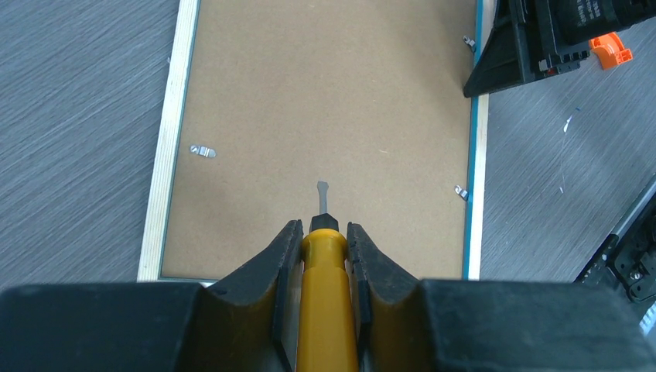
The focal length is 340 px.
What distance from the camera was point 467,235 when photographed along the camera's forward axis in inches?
14.68

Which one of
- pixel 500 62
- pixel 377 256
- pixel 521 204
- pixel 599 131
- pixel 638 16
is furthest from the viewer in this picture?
pixel 599 131

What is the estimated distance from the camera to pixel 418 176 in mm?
363

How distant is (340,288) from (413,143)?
1.019 feet

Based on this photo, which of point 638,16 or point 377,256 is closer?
point 377,256

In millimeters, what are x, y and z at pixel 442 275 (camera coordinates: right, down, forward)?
(125, 95, 363)

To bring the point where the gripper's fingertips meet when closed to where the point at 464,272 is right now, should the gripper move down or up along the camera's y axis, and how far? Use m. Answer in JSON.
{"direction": "down", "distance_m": 0.075}

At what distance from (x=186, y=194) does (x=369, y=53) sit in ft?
0.772

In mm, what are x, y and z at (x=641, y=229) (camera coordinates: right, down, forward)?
(426, 55, 449)

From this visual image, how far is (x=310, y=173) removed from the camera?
1.085 feet

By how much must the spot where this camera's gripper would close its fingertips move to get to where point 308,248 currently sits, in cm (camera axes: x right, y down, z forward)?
(-0.4, 0.2, -4.1)

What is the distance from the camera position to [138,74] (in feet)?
0.988

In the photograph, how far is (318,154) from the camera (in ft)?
1.096

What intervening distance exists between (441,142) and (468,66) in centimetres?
10.2

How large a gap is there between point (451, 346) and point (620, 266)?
0.558 m

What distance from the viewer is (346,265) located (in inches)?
3.69

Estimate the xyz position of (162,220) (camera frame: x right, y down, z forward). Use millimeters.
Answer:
(-145, 28, 291)

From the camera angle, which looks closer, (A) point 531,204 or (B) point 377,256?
(B) point 377,256

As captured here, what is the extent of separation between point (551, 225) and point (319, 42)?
0.361 metres

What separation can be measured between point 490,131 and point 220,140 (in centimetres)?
31.4

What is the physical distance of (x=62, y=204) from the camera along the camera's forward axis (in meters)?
0.278

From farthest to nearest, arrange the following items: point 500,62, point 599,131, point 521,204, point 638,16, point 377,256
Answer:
point 599,131 → point 521,204 → point 500,62 → point 638,16 → point 377,256

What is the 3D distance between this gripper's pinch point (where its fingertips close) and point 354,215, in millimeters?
193

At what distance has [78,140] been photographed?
11.20 inches

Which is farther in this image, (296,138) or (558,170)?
(558,170)

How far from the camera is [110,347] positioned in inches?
1.18

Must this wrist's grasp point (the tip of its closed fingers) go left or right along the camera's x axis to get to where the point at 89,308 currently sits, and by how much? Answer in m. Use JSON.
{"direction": "left", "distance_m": 0.021}
